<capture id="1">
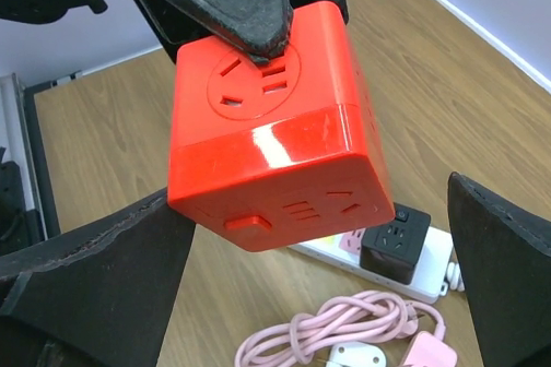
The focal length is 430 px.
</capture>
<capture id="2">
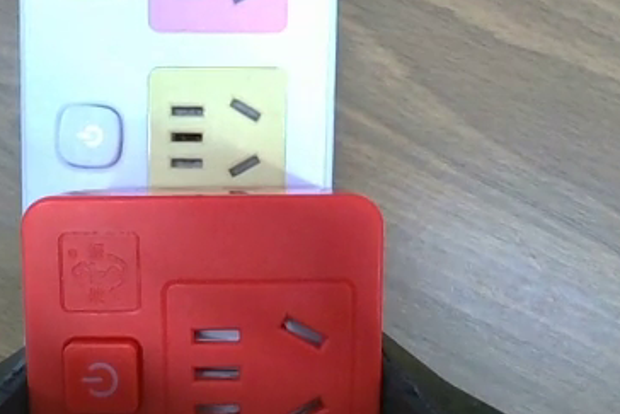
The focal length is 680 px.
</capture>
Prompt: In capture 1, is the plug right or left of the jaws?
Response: right

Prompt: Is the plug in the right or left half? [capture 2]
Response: left

